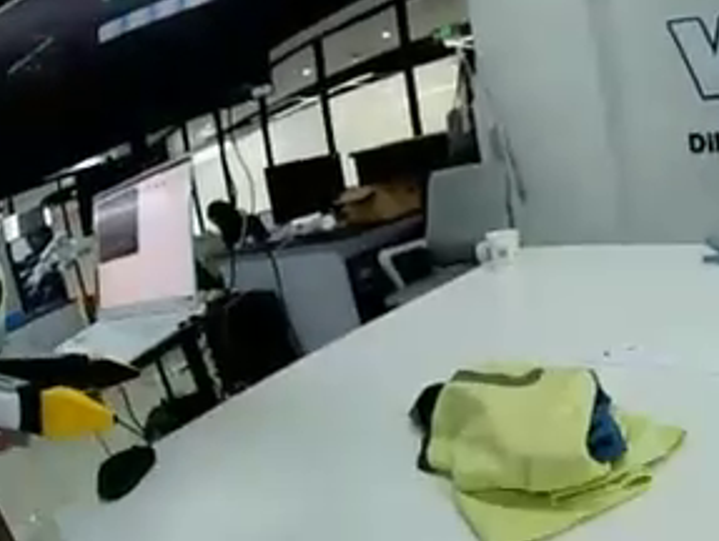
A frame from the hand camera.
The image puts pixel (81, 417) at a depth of 31 centimetres.
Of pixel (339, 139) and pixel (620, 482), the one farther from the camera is pixel (339, 139).
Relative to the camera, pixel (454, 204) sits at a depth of 258 centimetres.
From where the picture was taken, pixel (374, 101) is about 439 centimetres away.
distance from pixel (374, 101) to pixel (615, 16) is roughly 229 centimetres
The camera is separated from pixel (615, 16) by 245 centimetres.
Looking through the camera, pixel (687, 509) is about 30 centimetres away.
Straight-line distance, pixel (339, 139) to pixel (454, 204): 245 centimetres.
